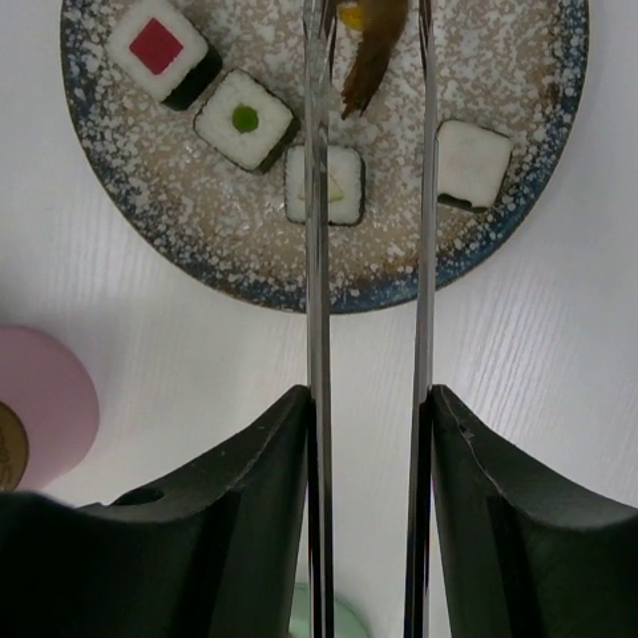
Suppose the speckled plate near (511,56) gets flicked horizontally so it leaves the picture as soon as possible. Does it go left or right? -> Right
Moving sideways, through which edge could the speckled plate near (511,56) leave the frame after the shorter trip: left or right? -> Right
